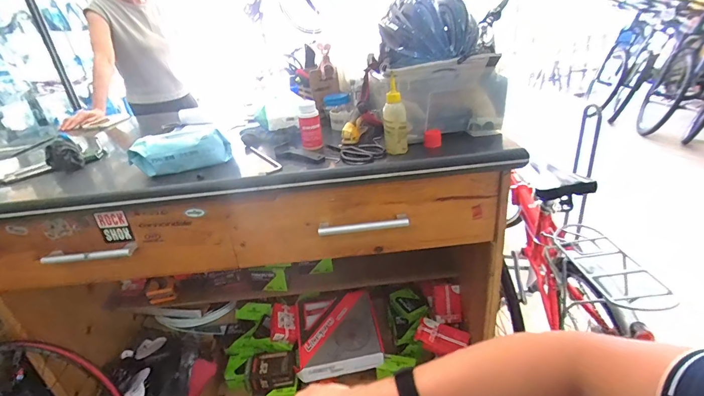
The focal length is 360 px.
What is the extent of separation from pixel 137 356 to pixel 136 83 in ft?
4.054

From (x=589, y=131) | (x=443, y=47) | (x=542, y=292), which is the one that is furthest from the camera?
(x=589, y=131)

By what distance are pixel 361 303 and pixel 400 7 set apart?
0.916 meters

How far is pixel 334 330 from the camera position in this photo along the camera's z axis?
1.134 m

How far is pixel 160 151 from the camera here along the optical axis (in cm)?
69.7

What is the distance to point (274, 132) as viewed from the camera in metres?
0.870

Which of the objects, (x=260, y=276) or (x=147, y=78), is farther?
(x=147, y=78)

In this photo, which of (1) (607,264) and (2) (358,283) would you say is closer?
(1) (607,264)

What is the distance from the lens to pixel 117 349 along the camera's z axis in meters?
1.134

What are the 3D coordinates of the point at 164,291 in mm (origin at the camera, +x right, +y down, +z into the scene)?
(-592, 295, 1131)

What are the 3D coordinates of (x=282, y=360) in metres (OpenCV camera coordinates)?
(-0.207, 0.485, 1.072)

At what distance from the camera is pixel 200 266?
2.573ft

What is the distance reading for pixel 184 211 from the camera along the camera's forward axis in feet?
2.375

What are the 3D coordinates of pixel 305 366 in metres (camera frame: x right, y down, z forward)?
(-0.135, 0.490, 1.039)

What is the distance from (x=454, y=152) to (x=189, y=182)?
1.833ft

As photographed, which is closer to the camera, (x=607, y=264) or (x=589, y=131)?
(x=607, y=264)

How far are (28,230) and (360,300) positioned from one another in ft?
2.996

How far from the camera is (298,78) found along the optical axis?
101.2cm

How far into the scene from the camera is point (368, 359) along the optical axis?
3.478 feet

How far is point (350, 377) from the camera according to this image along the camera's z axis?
1104 millimetres

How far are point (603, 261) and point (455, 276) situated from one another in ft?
1.299

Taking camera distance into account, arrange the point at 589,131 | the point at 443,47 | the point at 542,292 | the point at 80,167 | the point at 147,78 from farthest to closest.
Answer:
1. the point at 147,78
2. the point at 589,131
3. the point at 542,292
4. the point at 80,167
5. the point at 443,47

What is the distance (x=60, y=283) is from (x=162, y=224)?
310 millimetres
